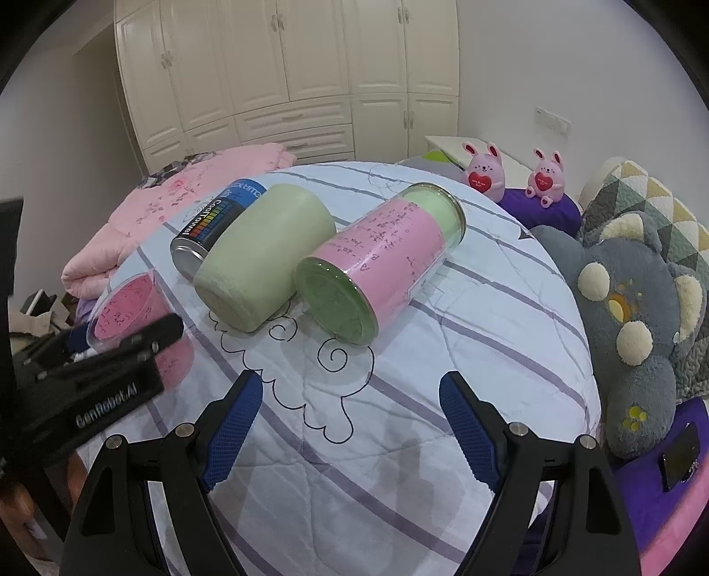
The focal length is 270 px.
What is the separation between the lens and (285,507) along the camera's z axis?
0.364 feet

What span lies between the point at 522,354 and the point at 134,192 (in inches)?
64.00

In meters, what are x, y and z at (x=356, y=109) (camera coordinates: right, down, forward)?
(0.047, -1.278, 1.478)

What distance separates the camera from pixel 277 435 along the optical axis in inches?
5.55

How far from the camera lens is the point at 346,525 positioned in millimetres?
103

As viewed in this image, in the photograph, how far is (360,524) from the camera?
4.07 inches

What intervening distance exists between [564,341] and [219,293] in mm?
250

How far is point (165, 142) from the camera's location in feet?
4.508

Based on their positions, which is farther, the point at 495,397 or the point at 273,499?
the point at 495,397

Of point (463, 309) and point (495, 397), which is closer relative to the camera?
point (495, 397)

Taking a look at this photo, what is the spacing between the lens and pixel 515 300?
0.192m

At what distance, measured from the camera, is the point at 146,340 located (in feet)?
0.380

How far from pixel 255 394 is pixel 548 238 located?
2.316 feet

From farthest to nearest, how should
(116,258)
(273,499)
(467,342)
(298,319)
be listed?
(116,258)
(298,319)
(467,342)
(273,499)

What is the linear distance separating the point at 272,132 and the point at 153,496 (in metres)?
1.942

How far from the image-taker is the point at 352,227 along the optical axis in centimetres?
16.5

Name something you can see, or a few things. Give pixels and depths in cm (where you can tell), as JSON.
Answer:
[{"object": "bed", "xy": [399, 399], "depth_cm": 15.1}, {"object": "low white bedside cabinet", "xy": [448, 144], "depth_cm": 125.4}, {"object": "white wall socket plate", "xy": [552, 121]}, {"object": "cream wardrobe", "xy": [293, 75], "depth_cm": 125.5}]

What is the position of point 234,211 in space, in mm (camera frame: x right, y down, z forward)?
(-108, -86, 229)
